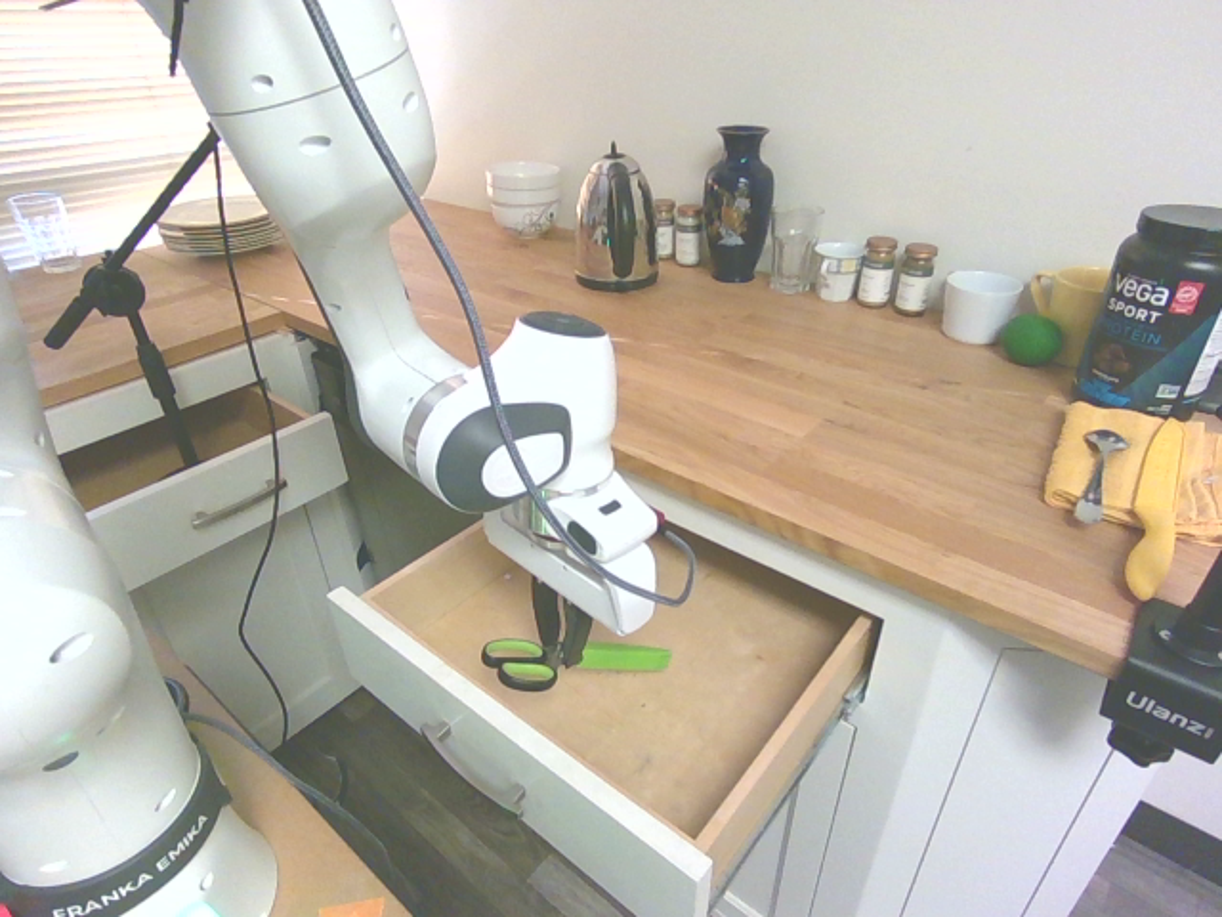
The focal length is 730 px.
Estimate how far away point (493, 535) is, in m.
0.72
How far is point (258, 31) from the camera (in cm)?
32.8
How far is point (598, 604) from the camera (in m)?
0.63
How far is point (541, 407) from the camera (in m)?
0.53
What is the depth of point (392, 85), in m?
0.37
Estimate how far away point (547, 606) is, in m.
0.71
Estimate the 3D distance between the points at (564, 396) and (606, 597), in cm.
18.0
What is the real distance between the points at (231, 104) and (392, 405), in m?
0.24
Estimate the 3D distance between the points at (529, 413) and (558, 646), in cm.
31.1
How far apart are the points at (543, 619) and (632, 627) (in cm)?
13.5
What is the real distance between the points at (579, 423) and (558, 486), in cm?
5.8
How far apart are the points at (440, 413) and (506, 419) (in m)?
0.05
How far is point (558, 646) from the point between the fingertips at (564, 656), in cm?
1.1
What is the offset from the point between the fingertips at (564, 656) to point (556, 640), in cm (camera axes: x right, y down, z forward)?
-0.7, -1.6, -0.2
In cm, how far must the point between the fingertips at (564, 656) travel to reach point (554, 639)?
2.2
